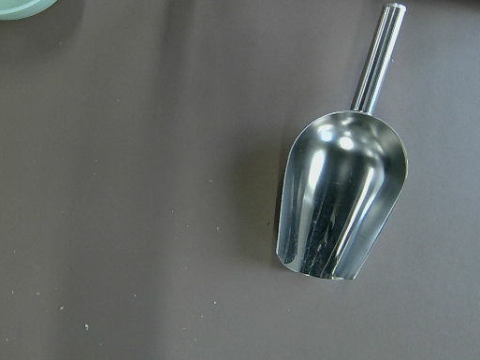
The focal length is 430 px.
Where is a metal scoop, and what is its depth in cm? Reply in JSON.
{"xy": [345, 175], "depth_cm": 37.1}
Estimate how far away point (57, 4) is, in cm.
41.0
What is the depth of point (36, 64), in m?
0.40
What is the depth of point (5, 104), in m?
0.40
